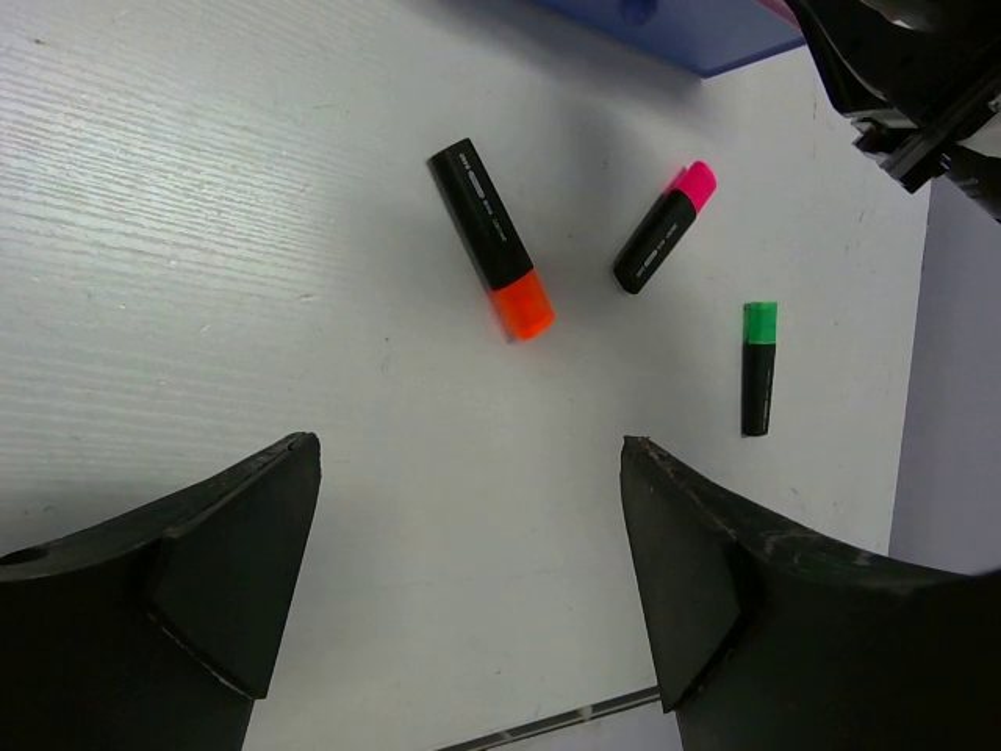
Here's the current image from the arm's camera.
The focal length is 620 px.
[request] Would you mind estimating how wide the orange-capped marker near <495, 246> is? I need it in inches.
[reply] Around 1.0 inches, I'd say.
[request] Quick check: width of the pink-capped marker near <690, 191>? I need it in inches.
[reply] Close to 1.0 inches.
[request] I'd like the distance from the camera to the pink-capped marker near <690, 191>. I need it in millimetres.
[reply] The camera is 400 millimetres from the pink-capped marker near <690, 191>.
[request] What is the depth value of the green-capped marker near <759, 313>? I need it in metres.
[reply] That's 0.467 metres.
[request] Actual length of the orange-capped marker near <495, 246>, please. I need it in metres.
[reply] Estimated 0.103 metres.
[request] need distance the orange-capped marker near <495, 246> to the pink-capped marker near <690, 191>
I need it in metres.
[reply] Approximately 0.166 metres.
